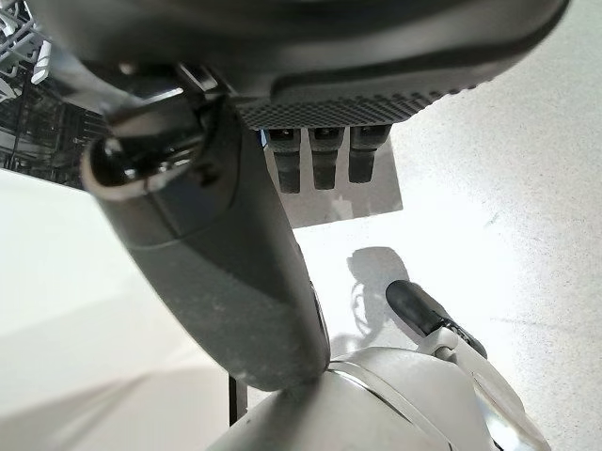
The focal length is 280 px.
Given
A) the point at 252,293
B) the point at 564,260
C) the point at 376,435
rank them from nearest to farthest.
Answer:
the point at 252,293 → the point at 376,435 → the point at 564,260

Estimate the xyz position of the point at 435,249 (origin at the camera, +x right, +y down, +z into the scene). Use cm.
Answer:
(28.2, 3.1, 59.2)

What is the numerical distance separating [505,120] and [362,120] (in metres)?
0.659

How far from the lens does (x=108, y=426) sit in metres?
0.379

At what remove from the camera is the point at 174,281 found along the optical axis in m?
0.055

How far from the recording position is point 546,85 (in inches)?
21.91

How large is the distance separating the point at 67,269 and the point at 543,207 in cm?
78.4

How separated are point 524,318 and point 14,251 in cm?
77.8

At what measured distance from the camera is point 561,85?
0.547 m

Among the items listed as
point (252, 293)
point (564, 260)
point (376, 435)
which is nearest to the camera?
point (252, 293)

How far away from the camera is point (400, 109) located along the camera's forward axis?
76 mm

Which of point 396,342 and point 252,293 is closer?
point 252,293

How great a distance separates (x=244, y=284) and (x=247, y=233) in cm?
1.2

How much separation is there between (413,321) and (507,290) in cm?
18.2

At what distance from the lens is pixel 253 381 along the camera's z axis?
0.085 meters

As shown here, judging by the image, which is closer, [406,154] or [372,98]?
[372,98]

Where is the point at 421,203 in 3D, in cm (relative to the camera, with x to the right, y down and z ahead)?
(26.2, -6.8, 61.4)

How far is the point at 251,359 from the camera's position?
0.077 metres

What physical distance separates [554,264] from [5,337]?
0.810 meters

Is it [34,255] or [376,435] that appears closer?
[376,435]

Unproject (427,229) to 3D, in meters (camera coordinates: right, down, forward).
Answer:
(0.270, -0.011, 0.603)

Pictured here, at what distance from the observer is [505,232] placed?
552 millimetres

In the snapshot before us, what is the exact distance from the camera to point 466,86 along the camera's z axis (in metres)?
0.061
